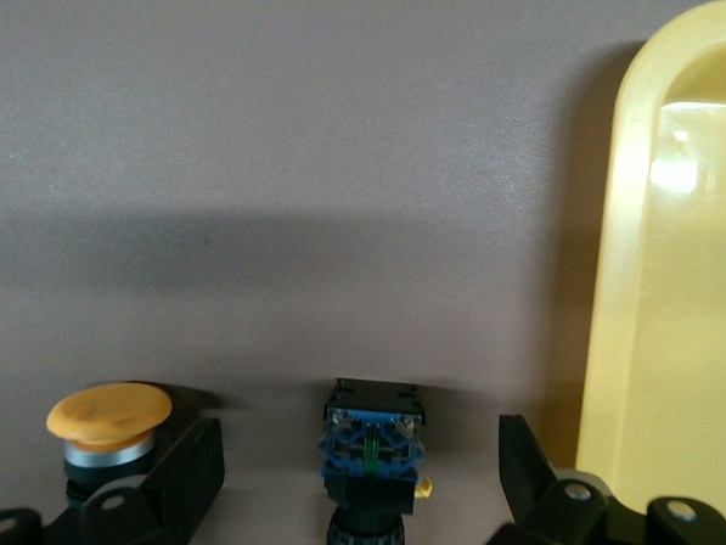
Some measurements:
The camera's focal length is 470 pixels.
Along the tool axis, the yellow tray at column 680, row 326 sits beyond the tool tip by 0.8 inches.
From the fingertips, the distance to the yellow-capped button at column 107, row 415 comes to 3.5 inches.
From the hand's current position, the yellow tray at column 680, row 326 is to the right.
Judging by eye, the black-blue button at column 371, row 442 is 6.3 inches from the camera.
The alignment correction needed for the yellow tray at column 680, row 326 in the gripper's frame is 4.9 inches right and 1.2 inches up.
